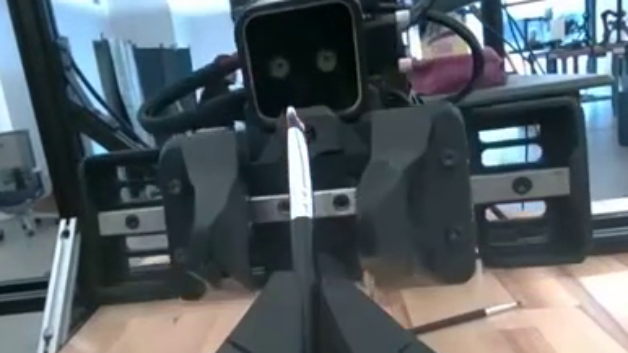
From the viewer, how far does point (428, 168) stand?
0.177m

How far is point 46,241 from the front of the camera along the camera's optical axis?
11.884 feet

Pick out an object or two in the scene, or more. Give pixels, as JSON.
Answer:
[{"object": "slim makeup brush", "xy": [296, 179]}]

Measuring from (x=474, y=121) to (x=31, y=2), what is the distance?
493mm

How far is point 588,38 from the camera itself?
488.9cm

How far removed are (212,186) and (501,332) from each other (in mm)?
339

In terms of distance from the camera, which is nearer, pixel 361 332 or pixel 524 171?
pixel 361 332

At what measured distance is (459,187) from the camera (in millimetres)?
177

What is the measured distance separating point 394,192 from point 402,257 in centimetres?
2.0

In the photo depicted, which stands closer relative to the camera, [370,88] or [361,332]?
[361,332]

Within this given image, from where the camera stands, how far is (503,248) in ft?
1.823

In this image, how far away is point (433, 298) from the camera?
0.502 m

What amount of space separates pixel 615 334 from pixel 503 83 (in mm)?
595

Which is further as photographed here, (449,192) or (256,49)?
(256,49)

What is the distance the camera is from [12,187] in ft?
13.491

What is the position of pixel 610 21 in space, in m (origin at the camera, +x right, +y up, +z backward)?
(2.385, 1.243, -4.646)

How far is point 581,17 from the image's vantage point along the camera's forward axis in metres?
4.925

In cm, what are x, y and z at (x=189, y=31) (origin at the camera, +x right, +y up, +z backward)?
(-122.2, 140.7, -512.5)
